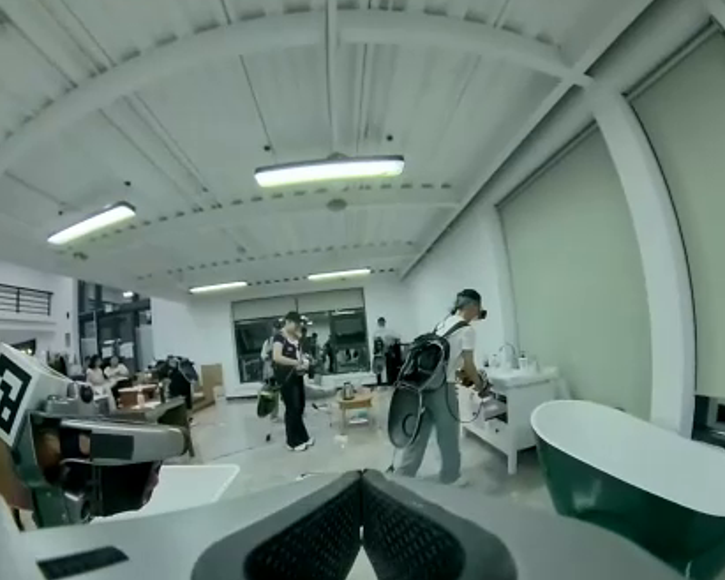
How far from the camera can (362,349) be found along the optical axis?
4796 millimetres

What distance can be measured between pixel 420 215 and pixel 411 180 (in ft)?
3.10

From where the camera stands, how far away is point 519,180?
7.518 ft

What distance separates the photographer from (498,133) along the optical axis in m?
2.06

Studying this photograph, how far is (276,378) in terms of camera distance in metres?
2.67

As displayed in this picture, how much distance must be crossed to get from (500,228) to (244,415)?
189.16 inches

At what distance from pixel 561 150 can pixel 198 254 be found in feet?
15.42

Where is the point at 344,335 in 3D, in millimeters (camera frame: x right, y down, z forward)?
(-325, 833, 4844)

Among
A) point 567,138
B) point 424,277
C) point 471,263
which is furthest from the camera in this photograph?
point 424,277

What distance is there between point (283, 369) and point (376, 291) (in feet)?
8.76

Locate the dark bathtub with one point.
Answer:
[650, 476]

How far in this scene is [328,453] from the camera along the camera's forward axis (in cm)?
240.2

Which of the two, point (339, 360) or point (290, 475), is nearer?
point (290, 475)

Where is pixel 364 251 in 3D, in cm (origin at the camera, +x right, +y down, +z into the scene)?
(3.0, -68.1, 474.2)

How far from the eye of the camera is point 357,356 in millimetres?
4769

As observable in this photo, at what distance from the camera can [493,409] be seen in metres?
1.75

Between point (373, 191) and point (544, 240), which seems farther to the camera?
point (373, 191)

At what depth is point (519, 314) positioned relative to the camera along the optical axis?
2460mm
